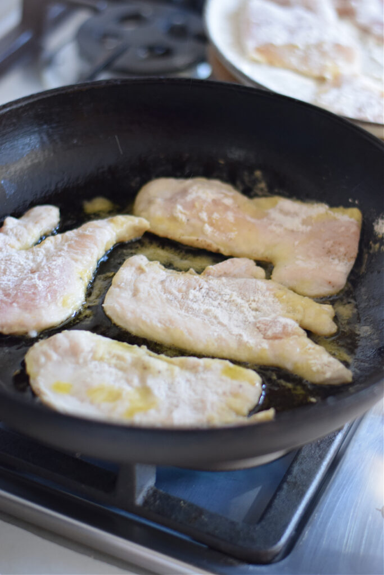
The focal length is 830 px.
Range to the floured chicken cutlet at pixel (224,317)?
420 mm.

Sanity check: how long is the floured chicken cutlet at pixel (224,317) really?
130 mm.

